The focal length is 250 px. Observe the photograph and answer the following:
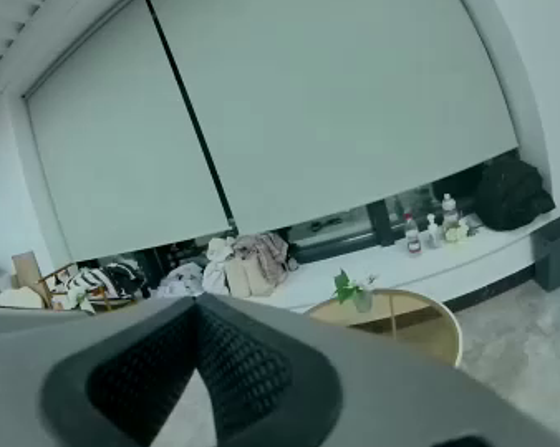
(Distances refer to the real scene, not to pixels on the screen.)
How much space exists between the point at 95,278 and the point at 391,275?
5.561ft

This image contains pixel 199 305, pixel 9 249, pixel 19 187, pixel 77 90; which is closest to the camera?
pixel 199 305

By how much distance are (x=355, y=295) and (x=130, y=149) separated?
1611 mm

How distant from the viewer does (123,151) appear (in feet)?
4.913

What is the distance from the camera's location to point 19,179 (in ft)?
4.928

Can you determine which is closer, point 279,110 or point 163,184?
point 279,110

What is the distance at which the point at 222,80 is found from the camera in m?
1.290

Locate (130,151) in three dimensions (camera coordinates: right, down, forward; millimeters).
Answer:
(-1037, -494, 1490)

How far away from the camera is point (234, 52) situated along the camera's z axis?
122.9cm

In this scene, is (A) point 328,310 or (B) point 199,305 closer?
(B) point 199,305

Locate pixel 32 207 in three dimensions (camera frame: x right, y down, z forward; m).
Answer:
(-2.213, -0.044, 1.563)

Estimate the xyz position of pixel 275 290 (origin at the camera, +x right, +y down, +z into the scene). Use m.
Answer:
(-0.015, 0.382, 1.470)

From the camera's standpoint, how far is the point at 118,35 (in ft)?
4.004

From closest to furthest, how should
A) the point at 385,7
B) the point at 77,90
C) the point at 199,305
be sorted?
the point at 199,305
the point at 385,7
the point at 77,90

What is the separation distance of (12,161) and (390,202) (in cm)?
331.4

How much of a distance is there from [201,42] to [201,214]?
3.626ft

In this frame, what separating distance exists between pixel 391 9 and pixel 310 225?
1390 millimetres

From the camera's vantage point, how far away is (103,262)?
6.831 ft

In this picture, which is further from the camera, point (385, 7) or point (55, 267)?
point (55, 267)

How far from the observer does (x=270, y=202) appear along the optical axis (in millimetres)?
1487

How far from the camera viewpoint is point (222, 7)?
113.9 centimetres

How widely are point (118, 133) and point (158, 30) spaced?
0.799m

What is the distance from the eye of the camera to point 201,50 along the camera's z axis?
123.7 centimetres
